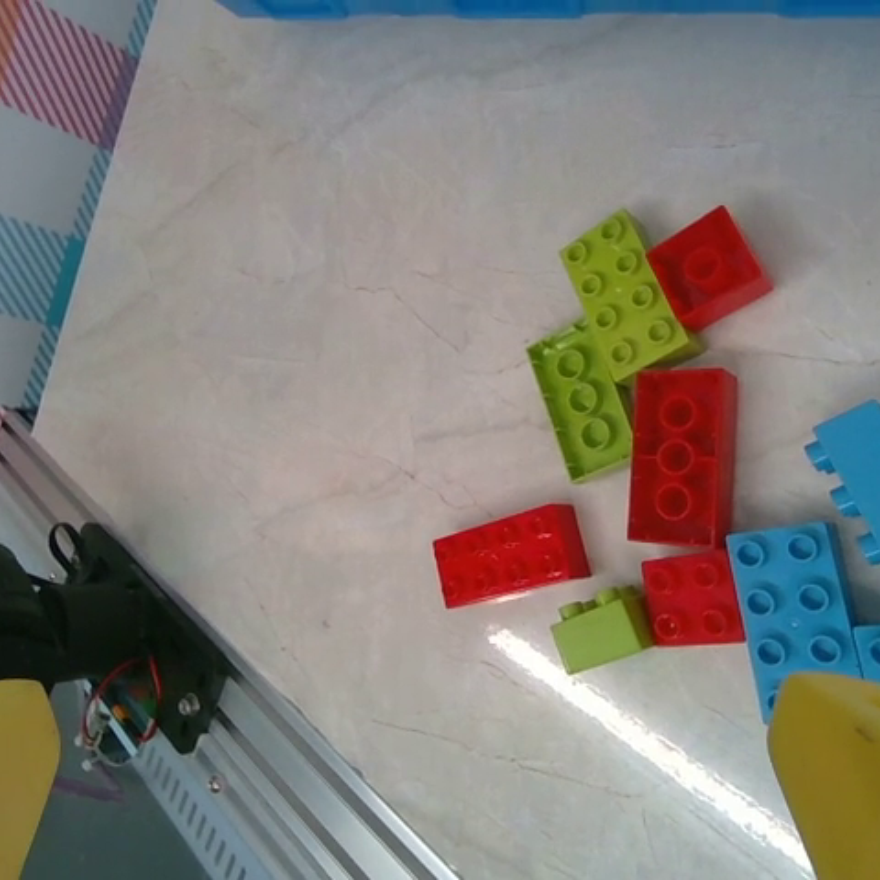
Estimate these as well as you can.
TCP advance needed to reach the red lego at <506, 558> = 18.5 cm
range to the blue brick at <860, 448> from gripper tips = 18.8 cm
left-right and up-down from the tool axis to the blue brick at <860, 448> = 13.7 cm right; 2.4 cm down
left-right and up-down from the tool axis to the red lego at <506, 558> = 4.3 cm right; 10.6 cm down
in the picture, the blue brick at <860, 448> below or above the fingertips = above
